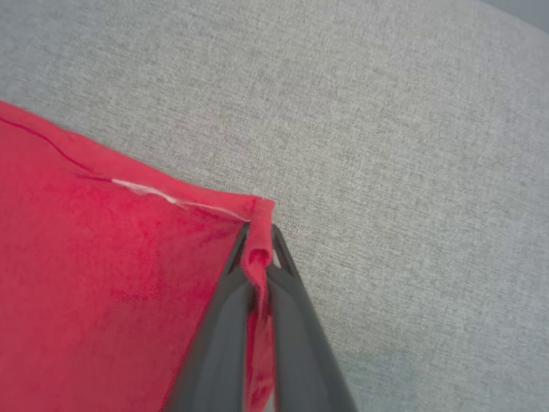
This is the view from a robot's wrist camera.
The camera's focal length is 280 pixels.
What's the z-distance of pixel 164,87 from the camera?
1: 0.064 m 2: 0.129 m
2

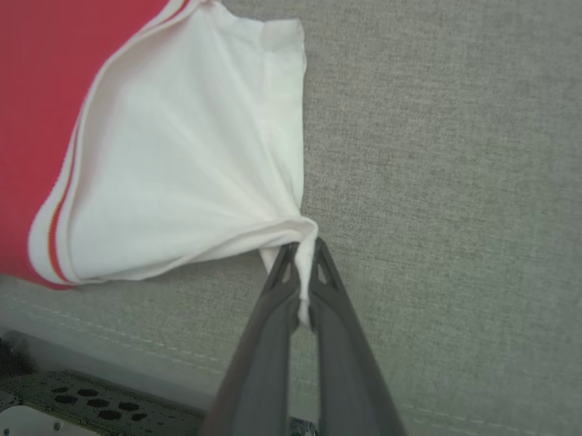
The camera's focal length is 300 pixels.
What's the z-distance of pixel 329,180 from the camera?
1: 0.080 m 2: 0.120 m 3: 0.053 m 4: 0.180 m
2

